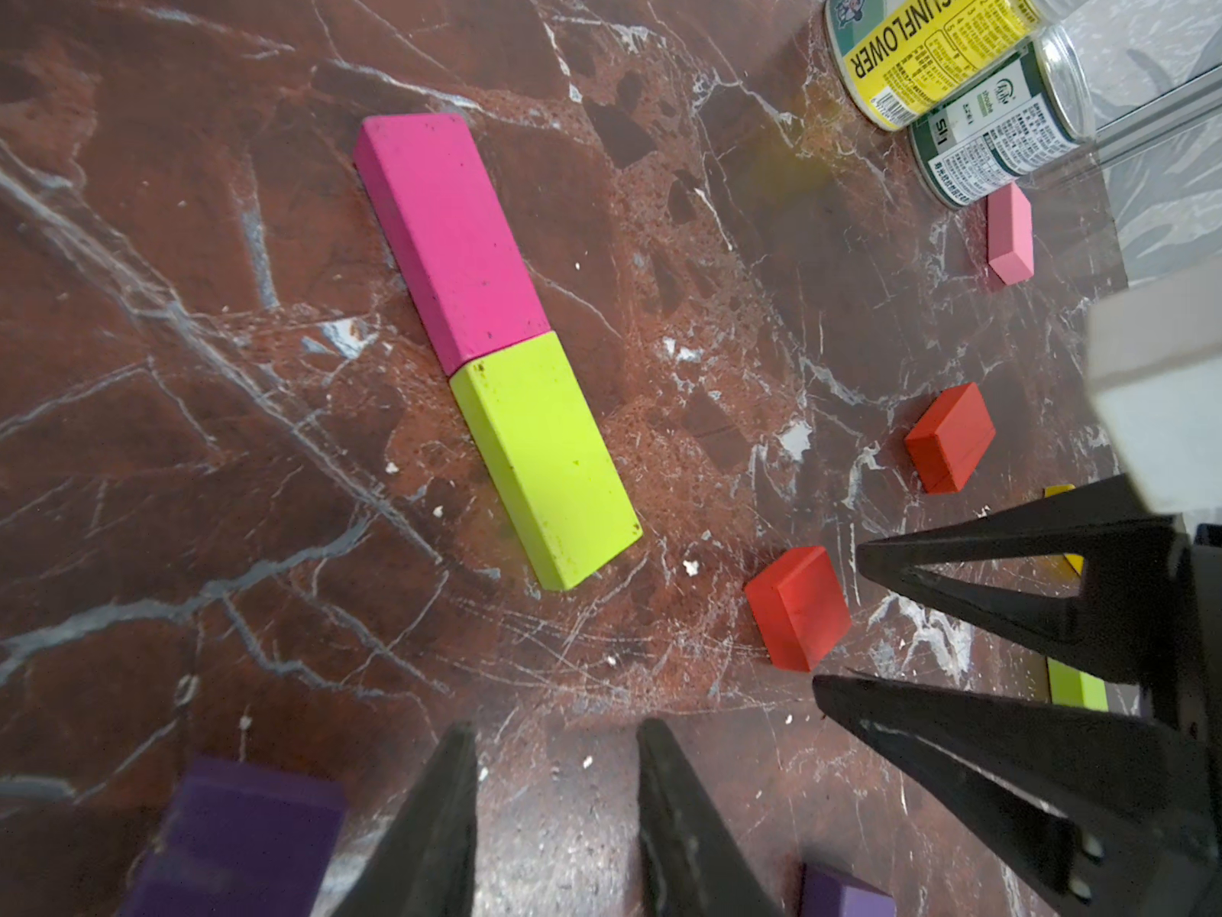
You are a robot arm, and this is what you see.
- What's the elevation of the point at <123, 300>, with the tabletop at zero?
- about 0.0 cm
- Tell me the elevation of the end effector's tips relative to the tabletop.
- about 4.0 cm
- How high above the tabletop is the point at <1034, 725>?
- about 7.5 cm
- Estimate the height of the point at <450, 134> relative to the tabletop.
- about 1.5 cm
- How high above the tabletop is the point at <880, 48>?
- about 2.1 cm
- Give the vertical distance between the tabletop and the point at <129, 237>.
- about 0.0 cm
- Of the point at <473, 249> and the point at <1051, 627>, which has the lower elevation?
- the point at <473, 249>
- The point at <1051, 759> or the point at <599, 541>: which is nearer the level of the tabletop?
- the point at <599, 541>
